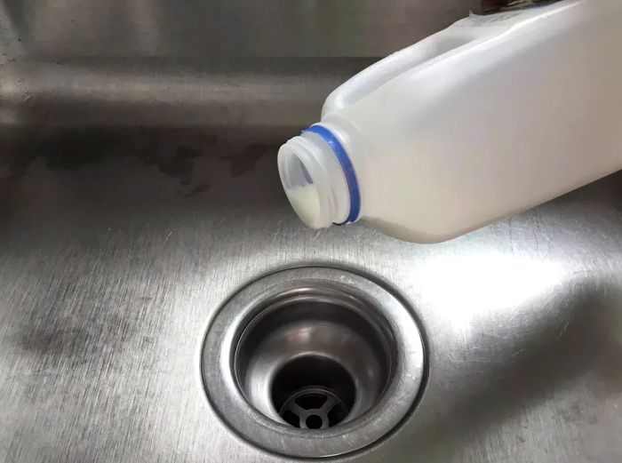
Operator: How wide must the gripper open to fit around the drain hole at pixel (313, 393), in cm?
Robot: 4.5 cm
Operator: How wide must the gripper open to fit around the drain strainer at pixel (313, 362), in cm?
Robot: 11.4 cm
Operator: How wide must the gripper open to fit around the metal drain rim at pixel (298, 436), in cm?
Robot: 10.7 cm
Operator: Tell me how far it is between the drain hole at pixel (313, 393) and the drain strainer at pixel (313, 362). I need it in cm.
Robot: 1.7 cm
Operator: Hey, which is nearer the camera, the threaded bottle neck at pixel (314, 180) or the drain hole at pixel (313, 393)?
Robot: The threaded bottle neck
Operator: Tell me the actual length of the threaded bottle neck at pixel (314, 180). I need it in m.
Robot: 0.040 m
